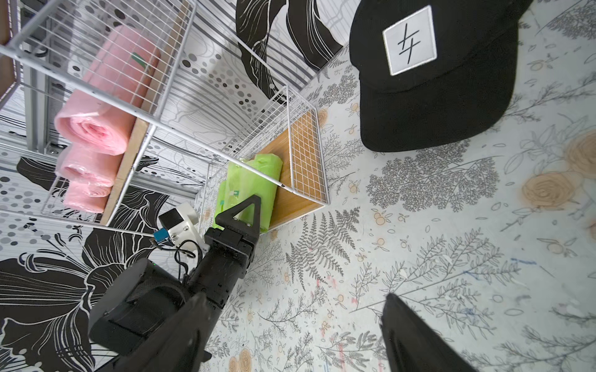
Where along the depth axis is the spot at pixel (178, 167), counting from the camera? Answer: It's 28.4in away.
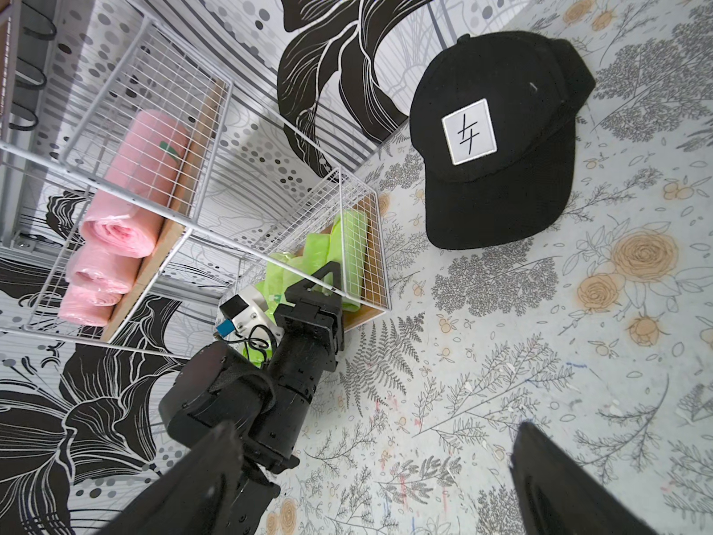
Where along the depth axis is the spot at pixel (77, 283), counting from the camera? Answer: It's 11.9in away.
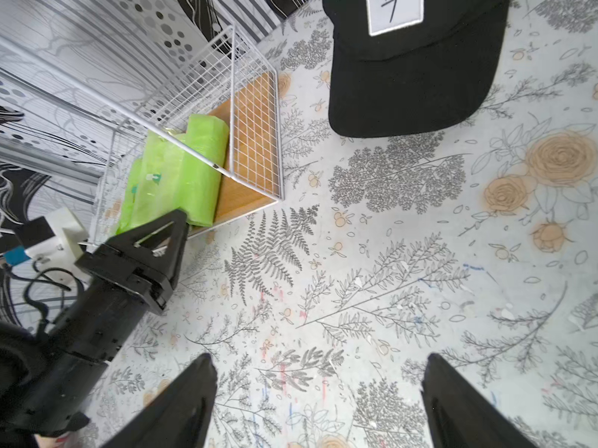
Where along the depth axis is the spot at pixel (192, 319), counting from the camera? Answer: It's 14.4in away.
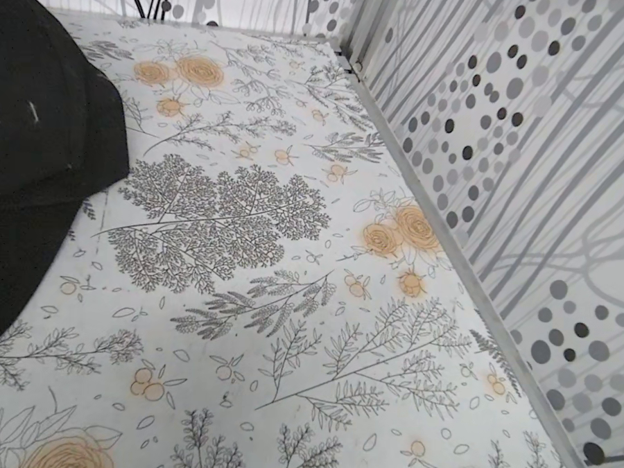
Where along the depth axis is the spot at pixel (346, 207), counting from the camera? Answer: It's 14.4in away.
